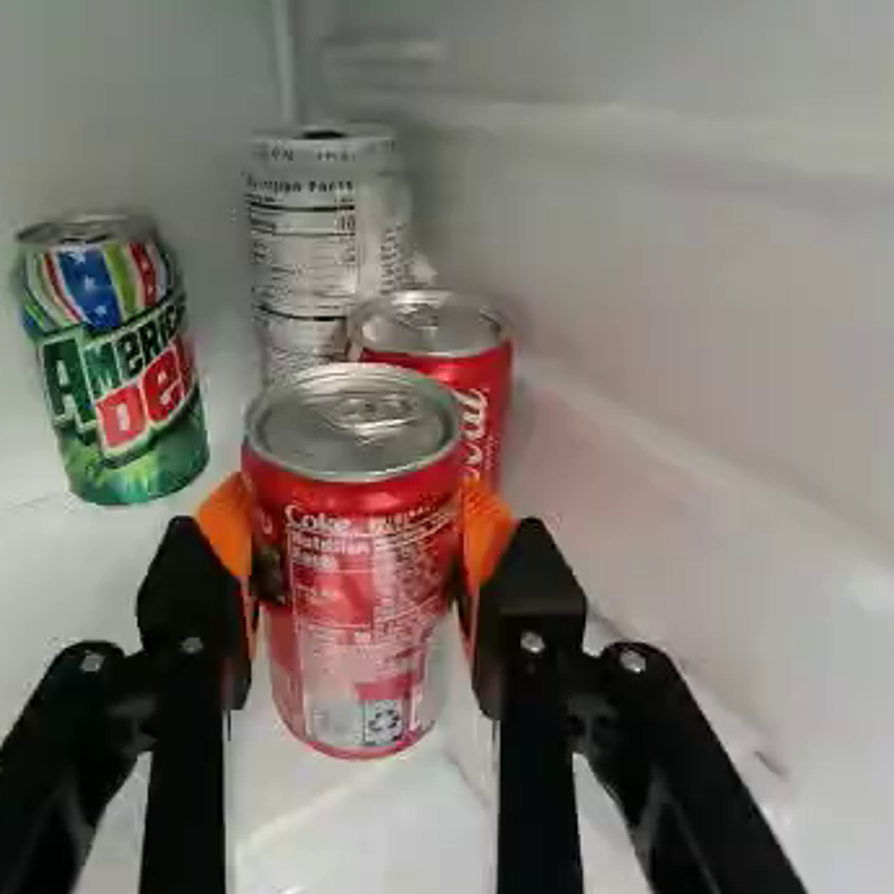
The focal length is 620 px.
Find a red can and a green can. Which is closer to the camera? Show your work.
Red can: at (351, 618), depth ≈ 13.5 cm
Green can: at (115, 358), depth ≈ 24.3 cm
Comparison: 13.5 < 24.3
Closer to the camera: red can
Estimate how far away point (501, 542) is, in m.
0.139
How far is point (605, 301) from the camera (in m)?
0.182
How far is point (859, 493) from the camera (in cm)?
13.5
